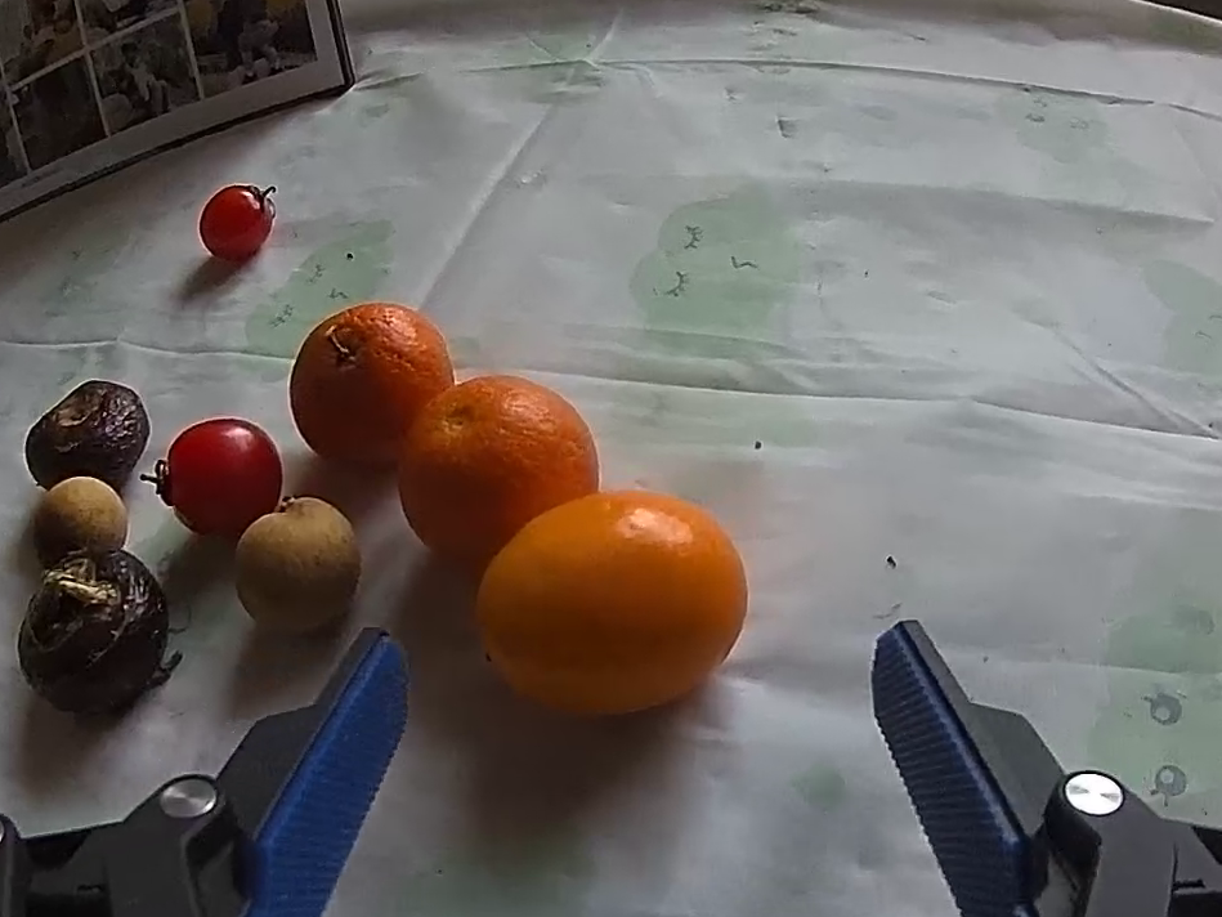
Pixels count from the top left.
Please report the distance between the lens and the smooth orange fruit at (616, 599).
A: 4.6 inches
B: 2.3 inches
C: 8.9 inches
A
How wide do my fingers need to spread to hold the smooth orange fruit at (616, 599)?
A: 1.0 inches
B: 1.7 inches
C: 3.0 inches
B
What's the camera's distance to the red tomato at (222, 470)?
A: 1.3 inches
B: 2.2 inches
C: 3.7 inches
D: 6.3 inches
D
